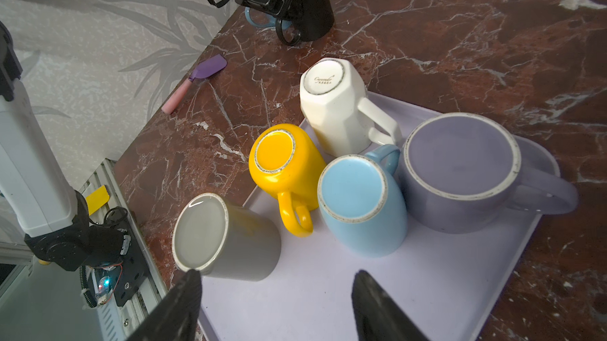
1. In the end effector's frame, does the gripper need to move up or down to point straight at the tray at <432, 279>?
In the gripper's frame, the vertical direction toward the tray at <432, 279> is down.
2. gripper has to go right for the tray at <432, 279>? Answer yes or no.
Yes.
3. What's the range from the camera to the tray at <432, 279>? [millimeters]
The range from the camera to the tray at <432, 279> is 223 millimetres.
